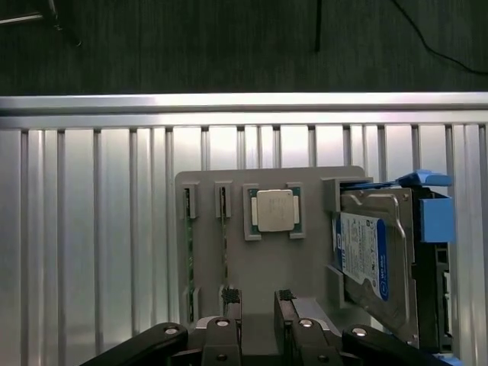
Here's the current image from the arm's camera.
So how far away from us is the blue label at (380, 225) in this picture? A rough figure will do. Tell me briefly.
=> About 9 inches from the camera.
Compute the depth of the square silver processor chip at (275, 203) in camera coordinates. A rough figure will do. Tell me briefly.
=> Estimated at 12 inches.
How far back from the lens is the grey holder block at (331, 184)? A rough figure will do. Tell me briefly.
=> Looks like 12 inches.
Can the hand, opened 1 inch, get around the square silver processor chip at (275, 203)?
=> No.
